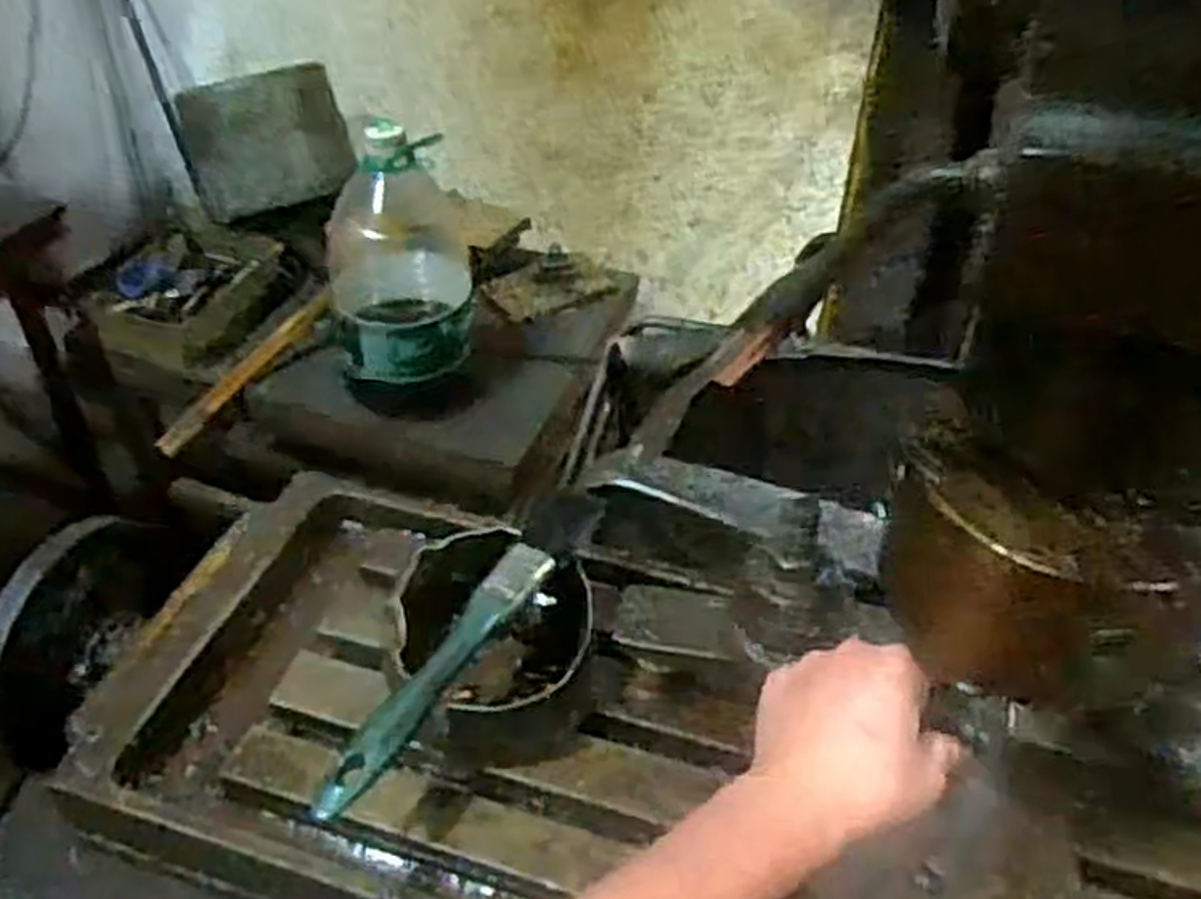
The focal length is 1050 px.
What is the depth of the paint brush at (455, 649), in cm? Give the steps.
Edge pixels: (587, 492), (315, 817)
Physical span parallel to the image plane ≈ 20.4 cm
Span in pixels = √((587 - 315)² + (817 - 492)²) = 424 px
Depth = focal length · physical span / span in pixels = 1050 · 20.4 / 424 = 50.5 cm
